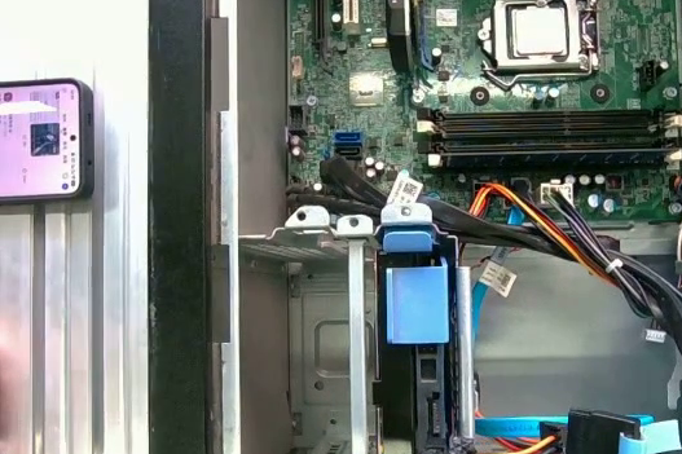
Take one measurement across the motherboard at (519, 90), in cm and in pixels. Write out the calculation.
Physical size ≈ 24.3 cm
Opposite edges: (290, 90), (680, 90)
Size in pixels = 680 - 290 = 390 px
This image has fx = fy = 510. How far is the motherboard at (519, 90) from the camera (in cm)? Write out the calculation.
Depth = focal length × physical size / size in pixels = 510 × 24.3 / 390 = 31.8 cm
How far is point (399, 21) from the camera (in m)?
0.254
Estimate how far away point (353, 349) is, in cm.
17.8
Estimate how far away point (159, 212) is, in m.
0.161
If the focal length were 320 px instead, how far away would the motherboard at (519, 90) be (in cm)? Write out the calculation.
Depth = focal length × physical size / size in pixels = 320 × 24.3 / 390 = 19.9 cm
